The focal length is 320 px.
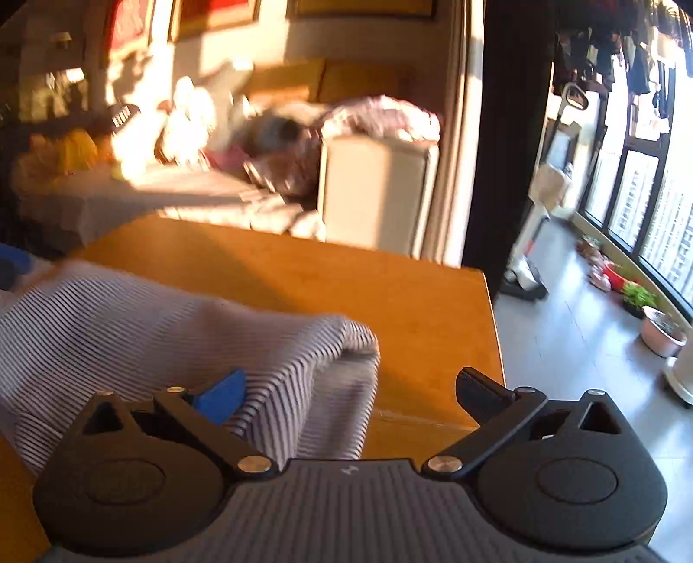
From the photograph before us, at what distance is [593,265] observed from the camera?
2.011 meters

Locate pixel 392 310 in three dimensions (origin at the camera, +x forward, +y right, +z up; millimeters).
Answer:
(325, 43, -17)

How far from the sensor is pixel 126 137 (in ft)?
4.735

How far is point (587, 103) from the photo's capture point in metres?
1.019

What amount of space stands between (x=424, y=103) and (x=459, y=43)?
18.62 inches

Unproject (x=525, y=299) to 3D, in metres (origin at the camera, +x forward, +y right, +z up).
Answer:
(1.474, 0.898, -0.028)

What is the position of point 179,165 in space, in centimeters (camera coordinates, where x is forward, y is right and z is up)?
(121.4, -75.5, 57.0)

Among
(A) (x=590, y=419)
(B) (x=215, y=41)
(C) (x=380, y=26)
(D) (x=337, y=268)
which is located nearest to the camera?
(A) (x=590, y=419)

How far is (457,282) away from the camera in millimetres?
390

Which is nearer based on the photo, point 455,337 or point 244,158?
point 455,337

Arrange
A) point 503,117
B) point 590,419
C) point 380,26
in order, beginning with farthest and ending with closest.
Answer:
point 380,26 → point 503,117 → point 590,419

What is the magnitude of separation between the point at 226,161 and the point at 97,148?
1146 millimetres

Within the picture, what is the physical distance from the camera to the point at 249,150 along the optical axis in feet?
4.115

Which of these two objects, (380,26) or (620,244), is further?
(620,244)

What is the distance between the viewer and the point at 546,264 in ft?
6.450

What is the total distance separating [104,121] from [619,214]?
4178 millimetres

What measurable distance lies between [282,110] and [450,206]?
0.793 m

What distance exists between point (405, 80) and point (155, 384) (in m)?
1.497

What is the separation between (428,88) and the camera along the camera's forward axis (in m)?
1.204

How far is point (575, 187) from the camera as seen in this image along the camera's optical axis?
2.880 meters

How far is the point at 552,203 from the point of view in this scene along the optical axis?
125.7 cm

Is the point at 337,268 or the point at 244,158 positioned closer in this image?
the point at 337,268

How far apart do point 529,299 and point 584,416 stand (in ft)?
5.421
